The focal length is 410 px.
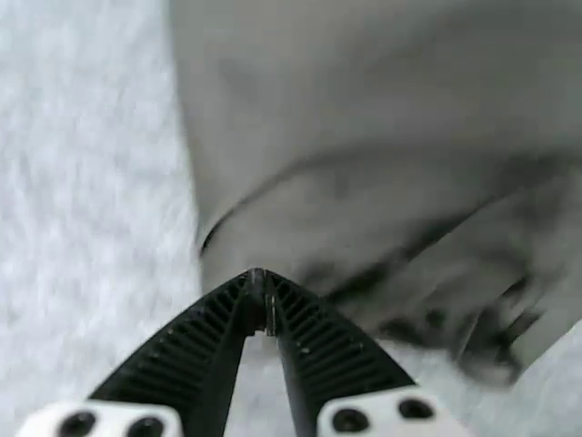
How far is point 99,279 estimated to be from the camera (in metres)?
0.199

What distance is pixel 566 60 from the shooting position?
161 mm

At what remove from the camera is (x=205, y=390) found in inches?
3.23

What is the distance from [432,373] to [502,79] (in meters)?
0.150

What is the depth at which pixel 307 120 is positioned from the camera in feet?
0.557

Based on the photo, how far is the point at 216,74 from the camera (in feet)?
0.541

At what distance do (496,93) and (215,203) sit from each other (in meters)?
0.124

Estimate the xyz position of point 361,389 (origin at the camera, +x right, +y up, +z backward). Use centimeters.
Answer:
(1.6, -3.4, -8.1)

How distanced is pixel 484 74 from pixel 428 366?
14.7cm

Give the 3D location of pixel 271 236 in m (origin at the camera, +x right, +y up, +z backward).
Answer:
(-0.004, -0.010, -0.188)

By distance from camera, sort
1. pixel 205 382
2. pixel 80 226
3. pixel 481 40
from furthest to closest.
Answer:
1. pixel 80 226
2. pixel 481 40
3. pixel 205 382

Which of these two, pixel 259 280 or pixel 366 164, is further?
pixel 366 164

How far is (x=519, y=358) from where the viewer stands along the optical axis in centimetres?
20.8

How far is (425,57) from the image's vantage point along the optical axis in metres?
0.161

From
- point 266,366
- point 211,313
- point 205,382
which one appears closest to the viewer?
point 205,382

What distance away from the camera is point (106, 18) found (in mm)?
158

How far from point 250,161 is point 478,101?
0.096 metres

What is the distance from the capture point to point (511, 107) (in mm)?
168

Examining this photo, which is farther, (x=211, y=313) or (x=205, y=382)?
(x=211, y=313)

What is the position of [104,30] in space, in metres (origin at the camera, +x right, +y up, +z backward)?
(-0.068, 0.070, -0.160)

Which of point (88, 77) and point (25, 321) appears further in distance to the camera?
point (25, 321)

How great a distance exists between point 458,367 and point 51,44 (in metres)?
0.241

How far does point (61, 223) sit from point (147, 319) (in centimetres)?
6.1
